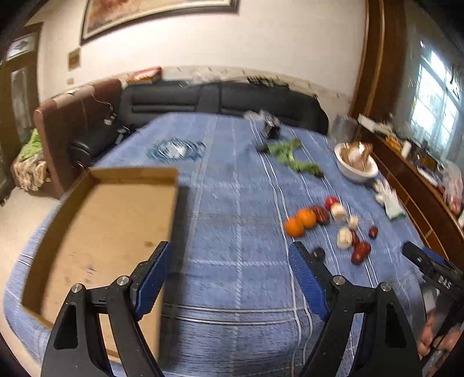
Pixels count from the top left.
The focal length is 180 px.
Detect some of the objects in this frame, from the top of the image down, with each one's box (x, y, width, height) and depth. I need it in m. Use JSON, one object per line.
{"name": "black leather sofa", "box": [68, 81, 260, 87], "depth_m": 1.275}
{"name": "clear plastic bag", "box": [243, 109, 39, 17], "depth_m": 1.045}
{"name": "clear plastic bag", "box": [327, 115, 31, 37], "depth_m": 0.490}
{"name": "green leafy vegetable", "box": [268, 138, 52, 36], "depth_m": 0.476}
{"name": "white bowl", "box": [334, 143, 44, 40], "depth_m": 0.402}
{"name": "red tomato", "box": [324, 196, 15, 14], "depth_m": 0.318}
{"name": "red date", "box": [309, 205, 21, 20], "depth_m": 0.286}
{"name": "orange fruit", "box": [296, 209, 21, 20], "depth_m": 0.272}
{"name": "orange fruit", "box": [284, 217, 21, 20], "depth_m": 0.258}
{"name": "red date", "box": [368, 226, 11, 13], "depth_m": 0.267}
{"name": "red date", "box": [351, 230, 9, 16], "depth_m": 0.252}
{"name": "red date", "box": [351, 241, 20, 24], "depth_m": 0.223}

